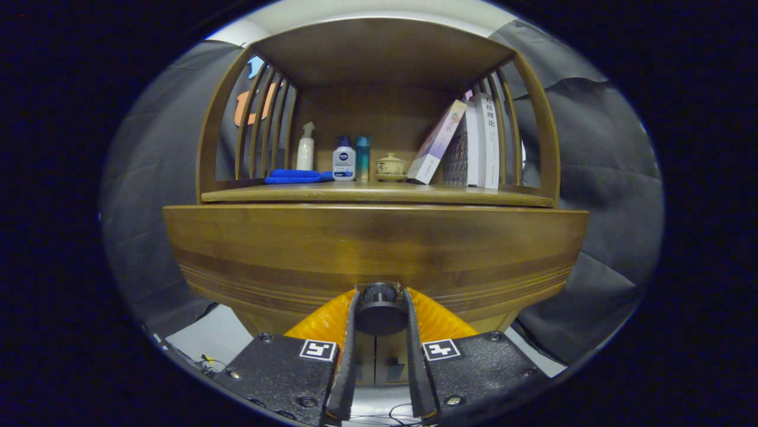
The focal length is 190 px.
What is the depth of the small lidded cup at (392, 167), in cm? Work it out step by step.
Actual size ≈ 7.2 cm
Opposite edges: (376, 167), (405, 167)
Apparent size = 405 − 376 = 29 px
Depth = focal length × actual size / apparent size = 190 × 7.2 / 29 = 47.2 cm
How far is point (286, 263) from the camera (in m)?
0.13
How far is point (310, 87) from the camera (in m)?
0.43
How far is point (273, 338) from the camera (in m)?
0.06
